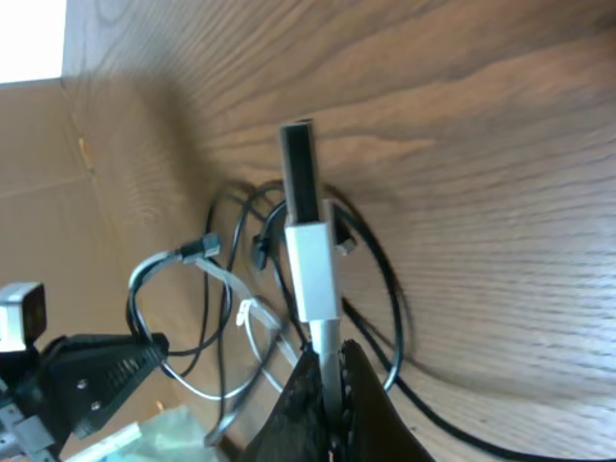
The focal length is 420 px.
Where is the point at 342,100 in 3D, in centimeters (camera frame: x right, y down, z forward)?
(1.7, -6.2, 19.9)

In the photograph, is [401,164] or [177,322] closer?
[401,164]

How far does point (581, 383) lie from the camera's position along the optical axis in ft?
0.47

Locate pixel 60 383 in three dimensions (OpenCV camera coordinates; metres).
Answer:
(-0.189, 0.117, 0.325)

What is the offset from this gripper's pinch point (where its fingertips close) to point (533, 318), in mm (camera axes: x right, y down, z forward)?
(80, -2, 56)

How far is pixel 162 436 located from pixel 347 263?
1.03 meters

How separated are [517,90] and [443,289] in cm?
9.0

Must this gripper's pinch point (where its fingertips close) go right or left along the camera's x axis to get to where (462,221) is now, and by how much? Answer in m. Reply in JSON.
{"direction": "right", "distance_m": 0.058}

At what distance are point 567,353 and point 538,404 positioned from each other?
0.102ft

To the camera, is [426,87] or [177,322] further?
[177,322]

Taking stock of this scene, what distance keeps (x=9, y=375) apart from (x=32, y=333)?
3.2cm

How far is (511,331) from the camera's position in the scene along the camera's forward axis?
0.16 metres

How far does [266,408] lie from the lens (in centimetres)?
46.1

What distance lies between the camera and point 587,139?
0.384 ft

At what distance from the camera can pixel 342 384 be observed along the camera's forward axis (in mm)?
77

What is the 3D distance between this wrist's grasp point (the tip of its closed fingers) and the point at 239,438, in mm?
600

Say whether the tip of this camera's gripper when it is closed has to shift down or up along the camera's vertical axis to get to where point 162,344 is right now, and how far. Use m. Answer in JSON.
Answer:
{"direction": "down", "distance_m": 0.062}

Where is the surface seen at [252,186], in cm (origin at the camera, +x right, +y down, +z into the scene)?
(-4.1, -3.3, 30.9)

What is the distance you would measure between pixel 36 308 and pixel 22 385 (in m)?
0.06

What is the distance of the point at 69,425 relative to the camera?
32.9 cm

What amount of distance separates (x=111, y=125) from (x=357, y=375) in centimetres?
67.5

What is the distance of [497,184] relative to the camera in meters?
0.15

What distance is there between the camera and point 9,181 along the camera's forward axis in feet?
2.91

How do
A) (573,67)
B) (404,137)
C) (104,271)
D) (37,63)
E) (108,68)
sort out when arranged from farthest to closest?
(104,271) > (37,63) > (108,68) > (404,137) > (573,67)

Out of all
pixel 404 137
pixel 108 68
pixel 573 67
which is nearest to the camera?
pixel 573 67

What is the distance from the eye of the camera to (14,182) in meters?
0.89

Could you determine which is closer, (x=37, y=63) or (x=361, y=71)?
(x=361, y=71)
